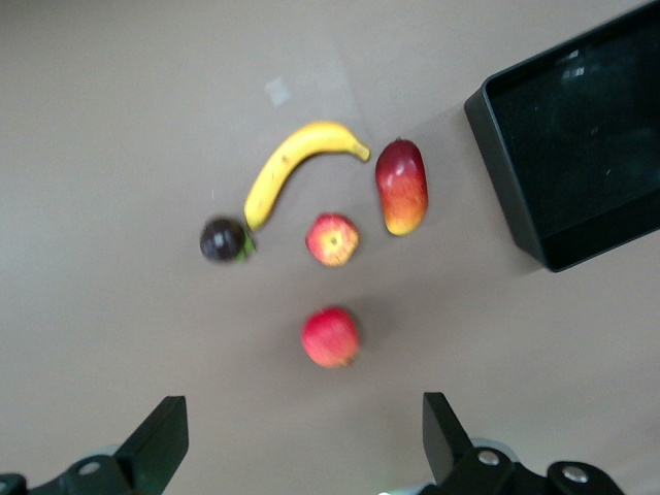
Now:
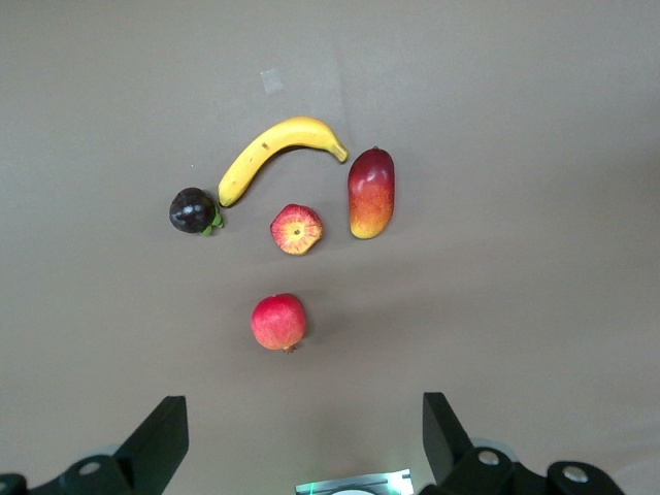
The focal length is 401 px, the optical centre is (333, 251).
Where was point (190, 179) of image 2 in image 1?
[214, 208]
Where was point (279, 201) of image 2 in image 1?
[309, 213]
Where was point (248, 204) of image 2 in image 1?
[277, 222]
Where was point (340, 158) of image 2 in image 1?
[363, 157]
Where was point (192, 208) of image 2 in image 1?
[222, 238]
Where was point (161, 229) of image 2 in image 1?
[194, 264]
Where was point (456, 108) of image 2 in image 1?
[473, 81]
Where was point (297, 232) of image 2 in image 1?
[334, 241]
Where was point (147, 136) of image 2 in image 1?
[164, 173]
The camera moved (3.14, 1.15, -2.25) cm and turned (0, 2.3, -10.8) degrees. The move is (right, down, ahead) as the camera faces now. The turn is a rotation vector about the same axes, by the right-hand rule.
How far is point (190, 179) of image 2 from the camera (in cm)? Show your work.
Match in image 1: (214, 208)
Lens distortion: small
Without the rotation = (214, 208) rotated by (0, -2.3, 10.8) degrees = (207, 184)
Parallax in x = 207 - 190 = 17 px
Pixels from centre = 207 - 333 = -126 px
Depth = (focal length × move right - pixels from centre × move ahead) / parallax = (401 × 3.14 - (-126) × (-2.25)) / 17 = (1259.14 - 283.5) / 17 = 975.64 / 17 = 57.4 cm
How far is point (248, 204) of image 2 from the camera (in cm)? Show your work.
Match in image 1: (277, 222)
Lens distortion: small
Without the rotation = (277, 222) rotated by (0, -2.3, 10.8) degrees = (267, 210)
Parallax in x = 267 - 248 = 19 px
Pixels from centre = 267 - 333 = -66 px
Depth = (focal length × move right - pixels from centre × move ahead) / parallax = (401 × 3.14 - (-66) × (-2.25)) / 19 = (1259.14 - 148.5) / 19 = 1110.64 / 19 = 58.5 cm
